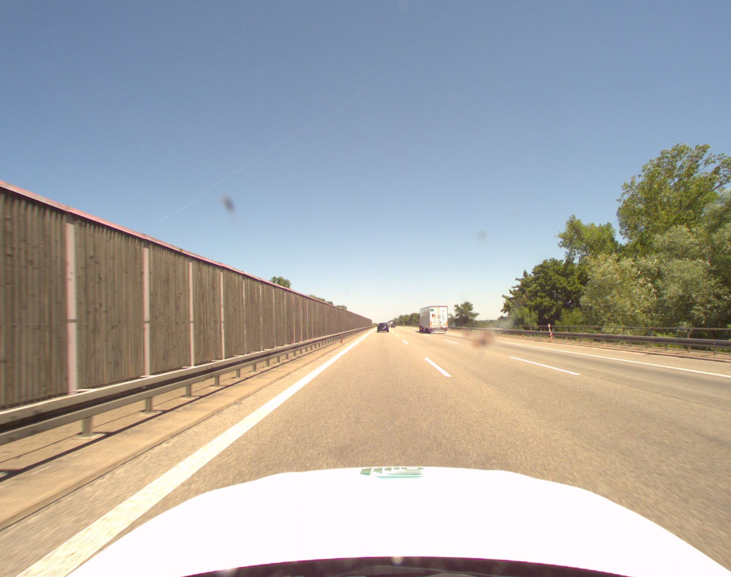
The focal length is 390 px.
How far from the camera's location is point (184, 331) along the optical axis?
10.1 metres

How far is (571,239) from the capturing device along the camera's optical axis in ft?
238

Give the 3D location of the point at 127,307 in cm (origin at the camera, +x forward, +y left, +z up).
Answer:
(800, 466, -40)

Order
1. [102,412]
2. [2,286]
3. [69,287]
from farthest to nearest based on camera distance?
[69,287]
[2,286]
[102,412]

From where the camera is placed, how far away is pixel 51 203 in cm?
636

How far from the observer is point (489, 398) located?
24.5 ft

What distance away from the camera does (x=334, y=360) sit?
16349 millimetres

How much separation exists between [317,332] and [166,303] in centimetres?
2081

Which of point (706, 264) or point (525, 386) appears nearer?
point (525, 386)

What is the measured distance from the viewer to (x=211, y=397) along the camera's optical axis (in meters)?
7.76

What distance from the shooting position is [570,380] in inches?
379

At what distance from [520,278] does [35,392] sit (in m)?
56.1

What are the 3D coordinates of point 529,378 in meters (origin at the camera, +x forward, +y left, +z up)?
(10.20, -4.45, -2.41)

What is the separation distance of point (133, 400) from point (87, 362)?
6.81ft

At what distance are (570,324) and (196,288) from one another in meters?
32.6

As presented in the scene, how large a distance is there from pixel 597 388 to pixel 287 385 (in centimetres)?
734

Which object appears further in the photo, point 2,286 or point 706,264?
point 706,264

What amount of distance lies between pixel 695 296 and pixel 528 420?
78.6ft

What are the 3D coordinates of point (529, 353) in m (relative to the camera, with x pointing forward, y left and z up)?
(18.18, -7.91, -3.10)

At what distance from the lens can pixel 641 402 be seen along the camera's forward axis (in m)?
6.77

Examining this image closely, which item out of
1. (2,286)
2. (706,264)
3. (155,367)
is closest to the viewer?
(2,286)

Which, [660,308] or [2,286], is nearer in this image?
[2,286]

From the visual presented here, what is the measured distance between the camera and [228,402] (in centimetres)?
734
